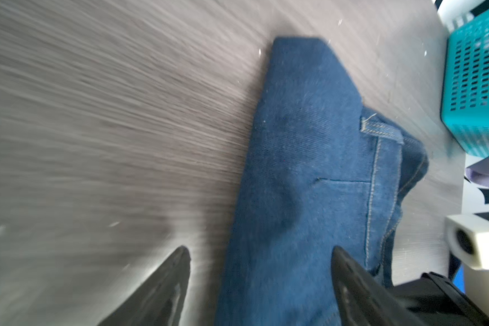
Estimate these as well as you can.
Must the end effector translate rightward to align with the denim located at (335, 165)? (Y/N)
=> Y.
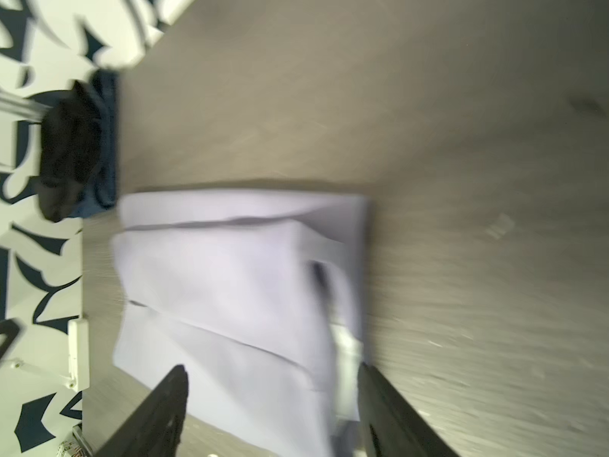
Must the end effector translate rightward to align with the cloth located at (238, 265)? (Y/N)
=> N.
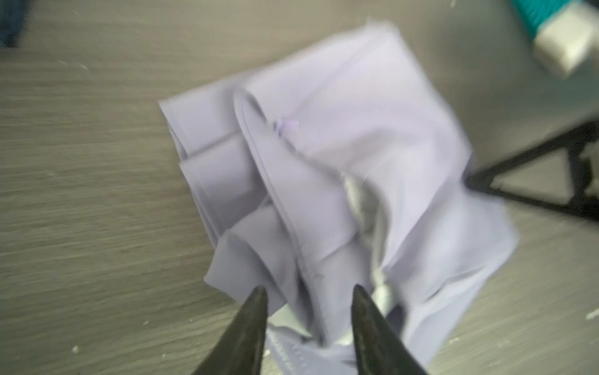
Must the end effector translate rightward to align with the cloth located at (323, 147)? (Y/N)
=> Y.
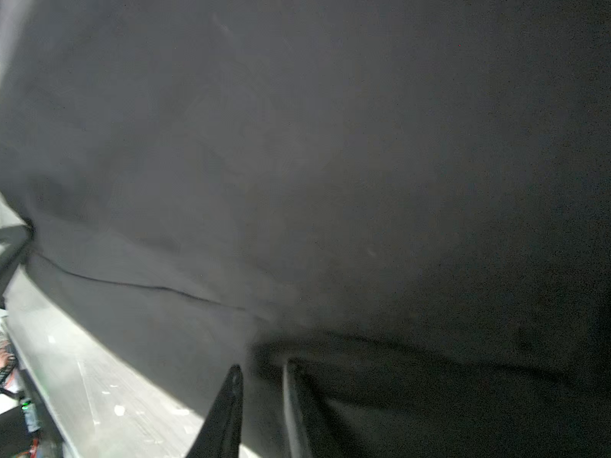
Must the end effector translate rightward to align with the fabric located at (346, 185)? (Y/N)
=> Y.
